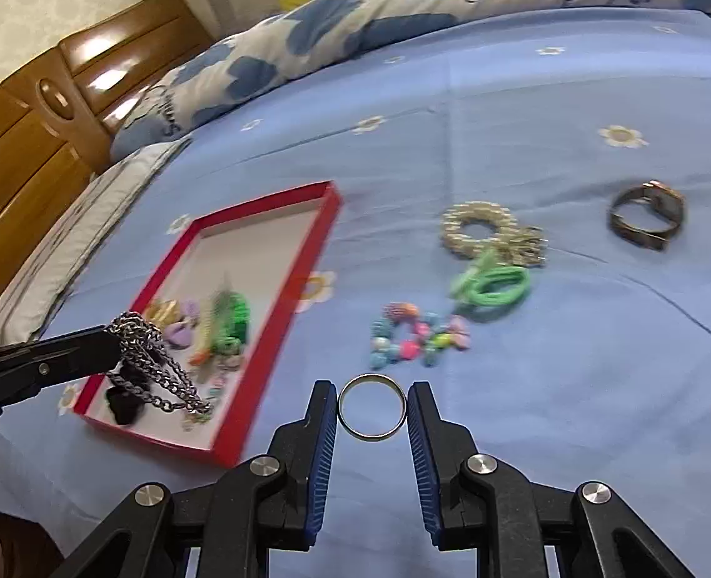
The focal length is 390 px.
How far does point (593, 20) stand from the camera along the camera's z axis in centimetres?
53.9

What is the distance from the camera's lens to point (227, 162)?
2.059ft

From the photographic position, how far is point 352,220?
1.185 ft

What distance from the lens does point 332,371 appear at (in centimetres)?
24.7

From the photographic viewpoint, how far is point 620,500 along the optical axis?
5.8cm

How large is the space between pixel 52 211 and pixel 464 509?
1.26 metres

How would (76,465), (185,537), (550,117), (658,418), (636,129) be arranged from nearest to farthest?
(185,537) → (658,418) → (76,465) → (636,129) → (550,117)

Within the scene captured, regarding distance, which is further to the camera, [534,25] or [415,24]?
[415,24]

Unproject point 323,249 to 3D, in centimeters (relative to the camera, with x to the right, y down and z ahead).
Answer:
(-2.9, -3.5, 34.7)

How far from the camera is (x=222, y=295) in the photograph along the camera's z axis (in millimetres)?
336

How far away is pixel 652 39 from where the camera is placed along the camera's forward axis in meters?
0.42

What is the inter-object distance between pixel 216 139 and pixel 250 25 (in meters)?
1.16

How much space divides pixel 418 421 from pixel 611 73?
550 mm

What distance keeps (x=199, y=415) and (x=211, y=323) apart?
0.282ft

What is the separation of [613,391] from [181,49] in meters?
1.83

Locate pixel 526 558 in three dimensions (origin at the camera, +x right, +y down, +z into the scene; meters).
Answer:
(0.029, 0.046, 0.049)

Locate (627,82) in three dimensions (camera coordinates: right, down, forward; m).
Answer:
(0.350, -0.270, 0.353)

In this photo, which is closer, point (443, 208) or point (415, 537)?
point (415, 537)

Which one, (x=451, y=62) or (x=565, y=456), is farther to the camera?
(x=451, y=62)

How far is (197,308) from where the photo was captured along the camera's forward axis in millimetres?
357

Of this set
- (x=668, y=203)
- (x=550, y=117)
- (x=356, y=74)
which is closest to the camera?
(x=668, y=203)

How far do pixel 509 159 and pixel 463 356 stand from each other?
216 millimetres

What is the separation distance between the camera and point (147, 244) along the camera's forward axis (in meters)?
0.55
